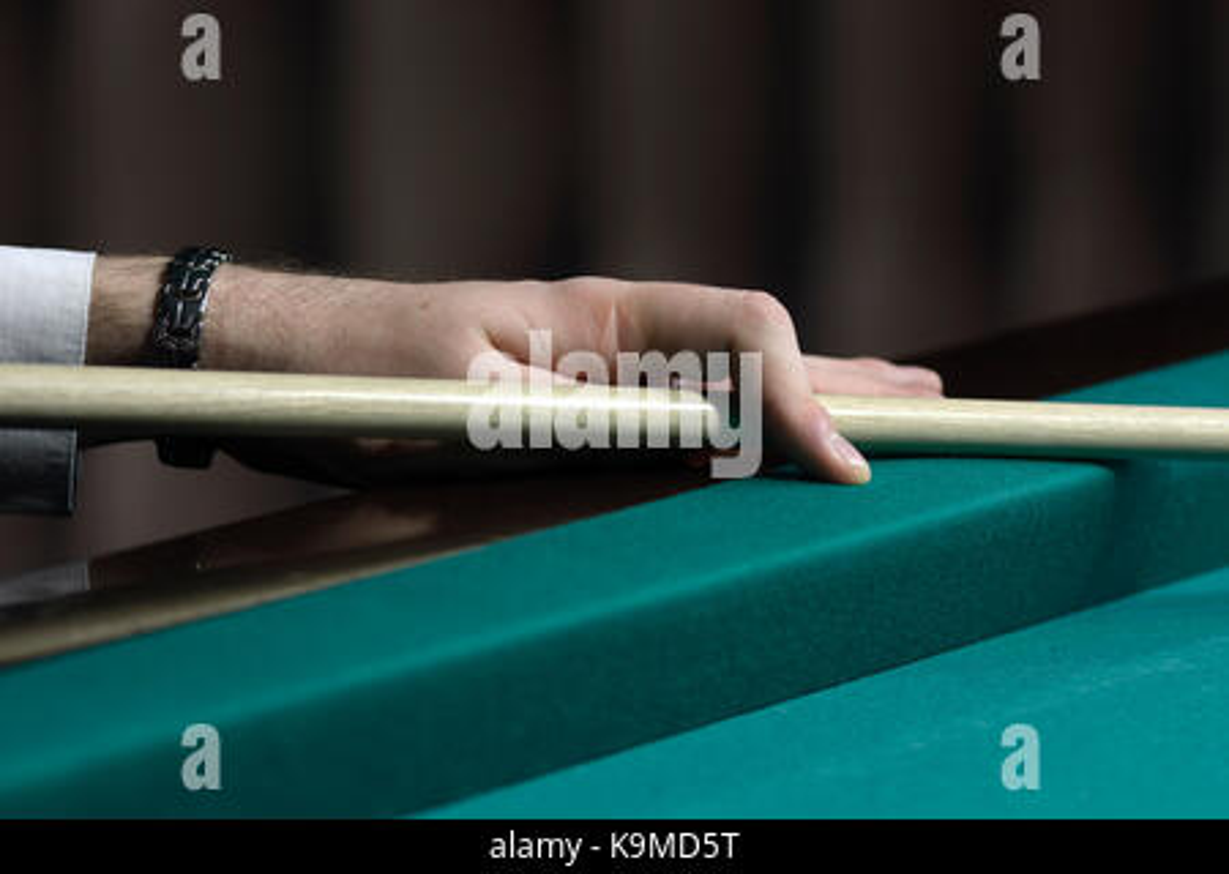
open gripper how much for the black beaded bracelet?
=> 14 mm
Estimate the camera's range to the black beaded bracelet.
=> 706 mm
